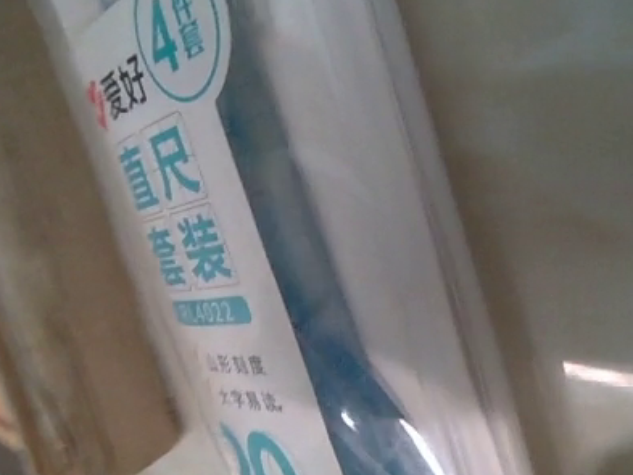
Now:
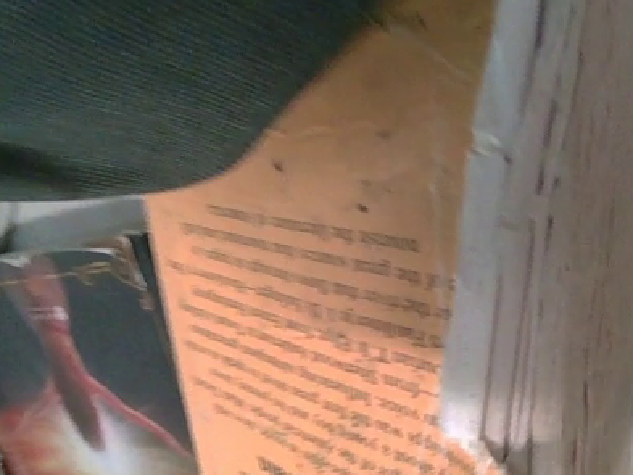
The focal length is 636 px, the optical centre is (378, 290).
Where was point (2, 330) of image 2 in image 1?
out of view
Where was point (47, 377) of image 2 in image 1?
out of view
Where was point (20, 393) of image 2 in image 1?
out of view
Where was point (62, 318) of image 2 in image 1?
out of view
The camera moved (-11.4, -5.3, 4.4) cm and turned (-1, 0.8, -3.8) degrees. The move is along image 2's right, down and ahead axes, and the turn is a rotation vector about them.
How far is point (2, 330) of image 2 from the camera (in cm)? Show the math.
Match in image 1: out of view, so can't triangulate
Estimated depth ≈ 24.0 cm
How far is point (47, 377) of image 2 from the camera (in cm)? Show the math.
Match in image 1: out of view, so can't triangulate
Estimated depth ≈ 23.5 cm
